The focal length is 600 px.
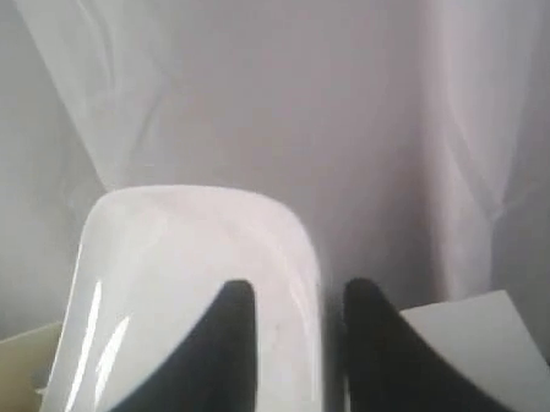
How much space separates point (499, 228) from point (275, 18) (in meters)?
0.254

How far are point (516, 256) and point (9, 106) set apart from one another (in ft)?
1.314

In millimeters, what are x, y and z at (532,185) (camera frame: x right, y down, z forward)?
(195, -16, 456)

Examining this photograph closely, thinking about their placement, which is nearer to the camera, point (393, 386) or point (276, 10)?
point (393, 386)

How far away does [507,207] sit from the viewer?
0.468 metres

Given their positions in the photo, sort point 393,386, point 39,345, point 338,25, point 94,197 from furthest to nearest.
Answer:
point 94,197, point 338,25, point 39,345, point 393,386

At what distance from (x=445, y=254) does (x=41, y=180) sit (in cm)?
32.3

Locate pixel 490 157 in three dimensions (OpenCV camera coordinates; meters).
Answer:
(0.157, -0.036, 0.435)

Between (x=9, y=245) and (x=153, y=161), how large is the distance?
0.125m

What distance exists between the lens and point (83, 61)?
35.9 centimetres

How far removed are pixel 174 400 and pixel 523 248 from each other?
1.560 feet

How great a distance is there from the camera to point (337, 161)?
1.438 ft

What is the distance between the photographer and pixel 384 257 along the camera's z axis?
51.1cm

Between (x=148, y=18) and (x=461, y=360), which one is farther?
(x=461, y=360)

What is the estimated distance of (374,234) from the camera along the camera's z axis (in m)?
0.495

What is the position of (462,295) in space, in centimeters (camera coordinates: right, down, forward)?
(15.7, 7.5, 51.2)

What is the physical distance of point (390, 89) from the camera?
40.3 cm

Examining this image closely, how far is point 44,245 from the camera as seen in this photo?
448 mm

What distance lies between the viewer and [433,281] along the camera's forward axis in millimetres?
527

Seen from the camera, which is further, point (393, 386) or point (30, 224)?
point (30, 224)

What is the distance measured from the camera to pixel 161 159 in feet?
1.358

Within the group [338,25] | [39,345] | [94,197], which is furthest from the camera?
[94,197]

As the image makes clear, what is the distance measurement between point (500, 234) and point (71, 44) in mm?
349
